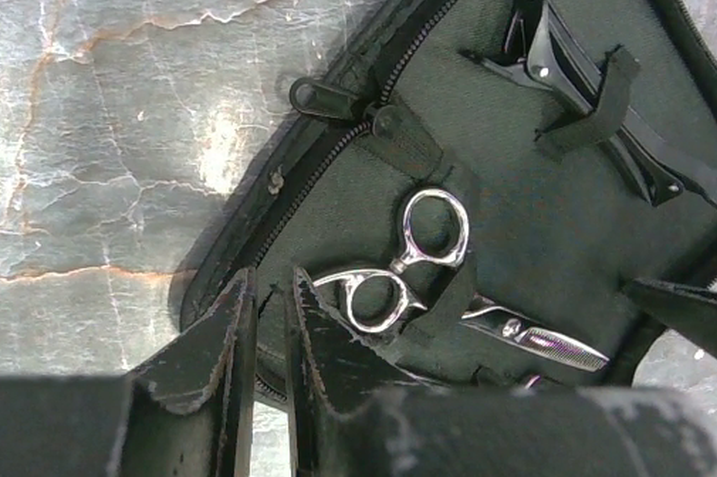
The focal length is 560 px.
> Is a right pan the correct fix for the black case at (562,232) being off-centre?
Yes.
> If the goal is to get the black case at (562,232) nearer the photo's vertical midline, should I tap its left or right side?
Right.
